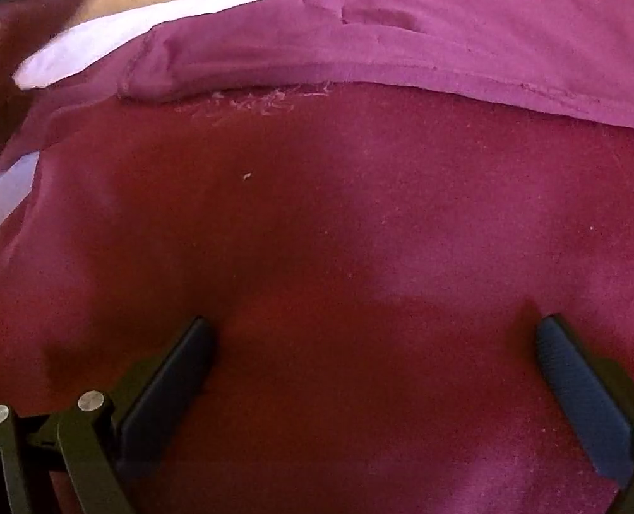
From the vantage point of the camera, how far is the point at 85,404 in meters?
0.07

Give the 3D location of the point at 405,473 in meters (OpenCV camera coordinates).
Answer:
(0.021, 0.059, 0.091)

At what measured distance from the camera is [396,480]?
9.0cm

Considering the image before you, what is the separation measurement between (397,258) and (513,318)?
0.145 feet

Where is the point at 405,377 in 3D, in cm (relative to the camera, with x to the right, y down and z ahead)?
(2.5, 3.6, 10.8)

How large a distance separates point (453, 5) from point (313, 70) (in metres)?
0.11

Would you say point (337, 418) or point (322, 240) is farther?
point (322, 240)

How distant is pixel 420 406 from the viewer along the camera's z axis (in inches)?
4.01

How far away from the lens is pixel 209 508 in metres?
0.09

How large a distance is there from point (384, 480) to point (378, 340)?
0.04m

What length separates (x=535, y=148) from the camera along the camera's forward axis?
0.15m

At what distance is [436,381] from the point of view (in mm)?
105

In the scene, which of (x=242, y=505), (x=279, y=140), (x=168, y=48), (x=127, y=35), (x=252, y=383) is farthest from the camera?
(x=127, y=35)

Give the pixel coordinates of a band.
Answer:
(405,43)

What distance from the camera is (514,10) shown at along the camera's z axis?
0.624 ft

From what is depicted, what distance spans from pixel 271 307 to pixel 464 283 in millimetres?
64

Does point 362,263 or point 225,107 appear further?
point 225,107

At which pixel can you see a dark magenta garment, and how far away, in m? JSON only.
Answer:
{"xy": [374, 233], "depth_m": 0.138}

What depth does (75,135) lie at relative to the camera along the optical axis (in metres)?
0.21
